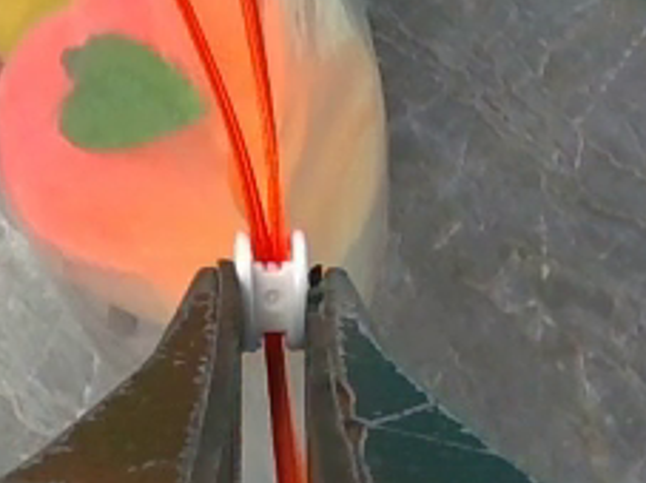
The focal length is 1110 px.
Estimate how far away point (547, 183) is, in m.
0.374
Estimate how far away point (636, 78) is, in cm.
38.0
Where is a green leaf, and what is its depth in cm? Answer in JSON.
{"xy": [129, 98], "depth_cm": 20.4}
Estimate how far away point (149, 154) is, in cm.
20.4
